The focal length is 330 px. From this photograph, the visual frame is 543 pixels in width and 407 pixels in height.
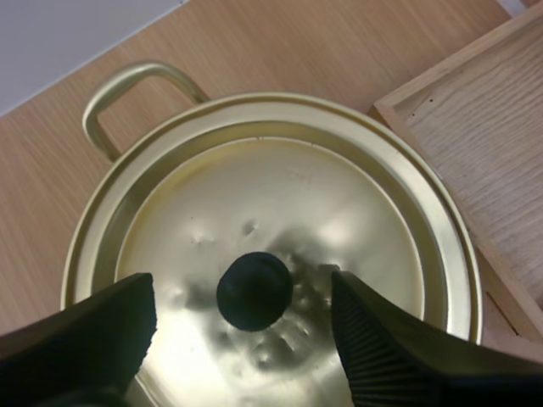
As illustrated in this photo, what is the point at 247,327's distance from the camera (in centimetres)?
10.9

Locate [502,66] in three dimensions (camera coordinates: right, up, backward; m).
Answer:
(0.144, 0.087, -0.209)

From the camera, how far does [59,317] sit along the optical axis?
0.264 feet

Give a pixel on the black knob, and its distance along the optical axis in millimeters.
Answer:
(254, 291), 108 millimeters

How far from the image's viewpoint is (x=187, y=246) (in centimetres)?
14.3

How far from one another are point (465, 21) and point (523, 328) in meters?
0.200

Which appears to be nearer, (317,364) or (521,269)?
(317,364)

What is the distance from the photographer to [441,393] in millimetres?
51

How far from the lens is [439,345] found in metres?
0.064

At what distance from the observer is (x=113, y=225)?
14.6 cm

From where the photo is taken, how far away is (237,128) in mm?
150

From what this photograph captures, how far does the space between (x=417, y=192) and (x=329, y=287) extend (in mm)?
54

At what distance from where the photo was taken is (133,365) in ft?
0.339

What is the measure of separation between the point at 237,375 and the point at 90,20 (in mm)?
257

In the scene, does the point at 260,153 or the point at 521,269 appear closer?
the point at 260,153

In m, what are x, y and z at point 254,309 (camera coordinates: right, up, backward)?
(-0.008, -0.035, -0.108)

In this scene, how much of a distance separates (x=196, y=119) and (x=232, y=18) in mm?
132

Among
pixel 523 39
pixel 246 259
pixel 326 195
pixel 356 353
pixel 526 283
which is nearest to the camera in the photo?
pixel 356 353
